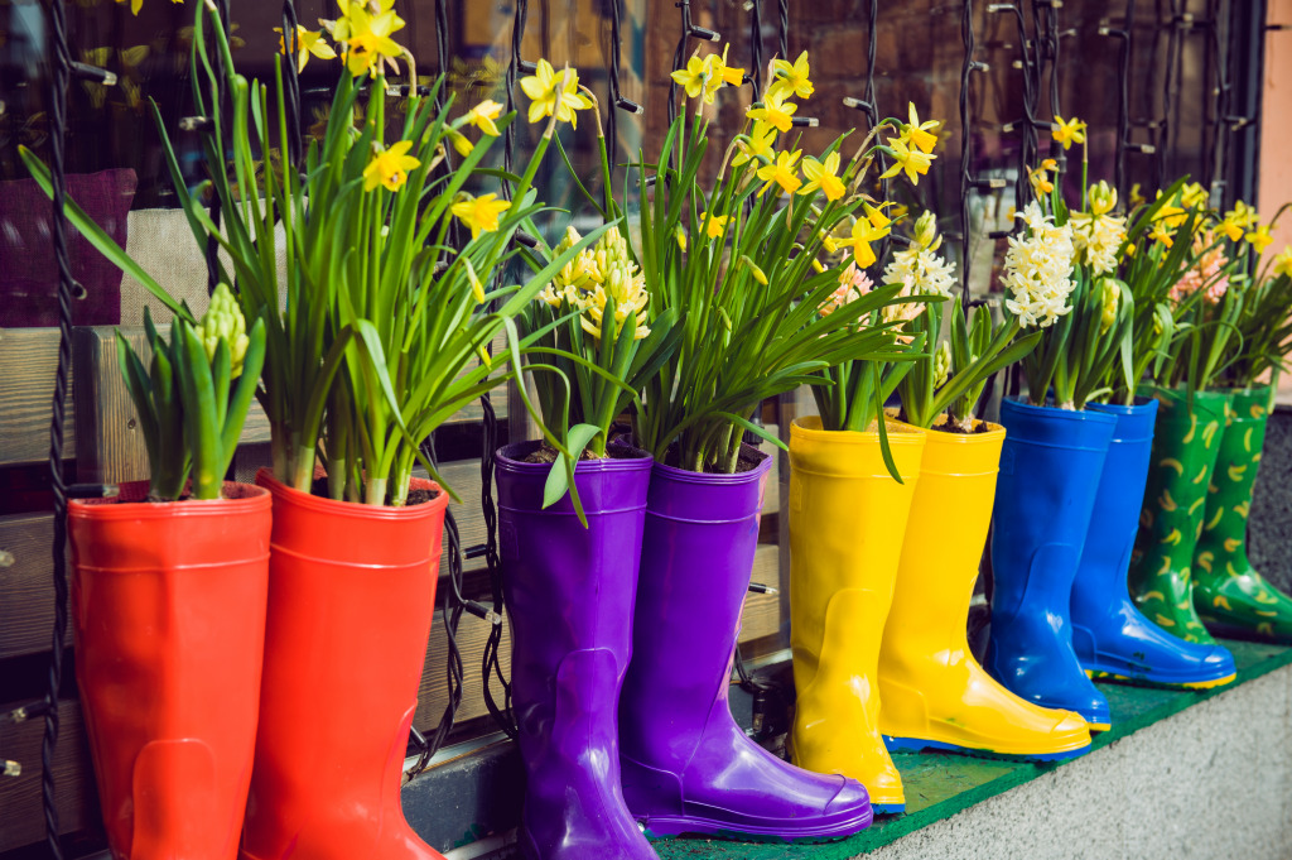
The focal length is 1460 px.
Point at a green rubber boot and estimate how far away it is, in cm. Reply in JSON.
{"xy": [1176, 508], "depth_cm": 152.9}
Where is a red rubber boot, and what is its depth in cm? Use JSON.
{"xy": [170, 664], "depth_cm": 84.8}
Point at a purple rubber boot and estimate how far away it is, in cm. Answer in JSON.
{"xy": [697, 680], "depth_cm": 109.2}
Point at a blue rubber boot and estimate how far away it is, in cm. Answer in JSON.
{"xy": [1044, 553], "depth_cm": 133.1}
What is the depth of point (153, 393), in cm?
86.0
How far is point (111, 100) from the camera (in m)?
1.056
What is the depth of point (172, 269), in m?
1.071
